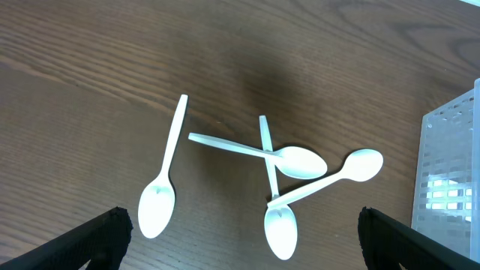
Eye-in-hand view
The spoon at (157, 199) is to the right of the end effector, true?
(A) No
(B) Yes
=> A
depth from camera for the spoon at (157, 199)
(A) 10.4 in
(B) 6.7 in
=> A
